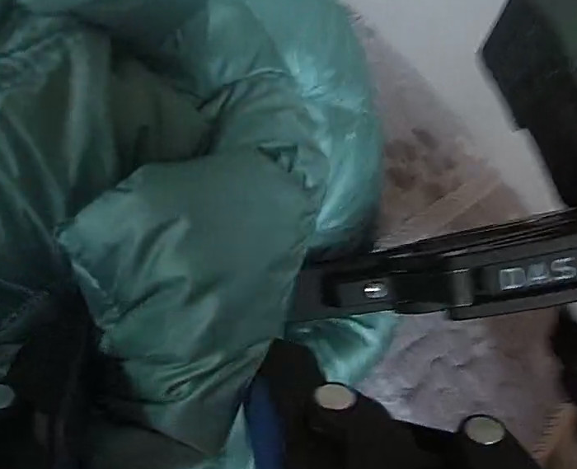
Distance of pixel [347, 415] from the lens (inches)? Maybe 3.0 in.
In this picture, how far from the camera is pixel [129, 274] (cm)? Roughly 8.3 cm.
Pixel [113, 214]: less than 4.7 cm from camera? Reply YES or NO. NO
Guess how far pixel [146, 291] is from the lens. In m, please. The camera is 0.083 m from pixel [146, 291].
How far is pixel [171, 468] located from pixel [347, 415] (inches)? They're about 1.4 in apart.
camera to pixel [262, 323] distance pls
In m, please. Roughly 0.097 m.
